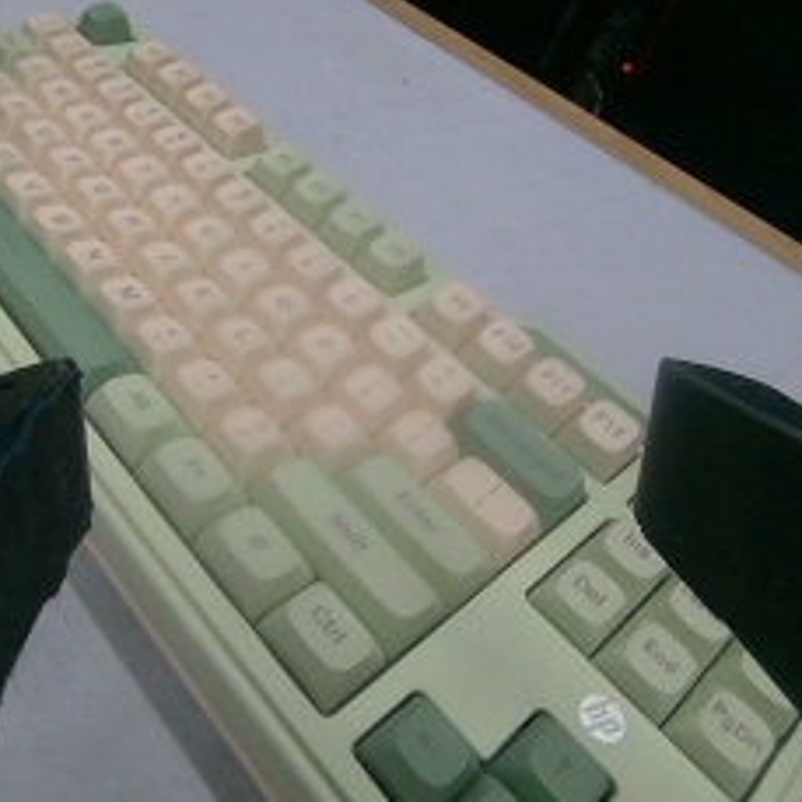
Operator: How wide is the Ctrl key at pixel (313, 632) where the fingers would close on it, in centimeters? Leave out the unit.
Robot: 2.2
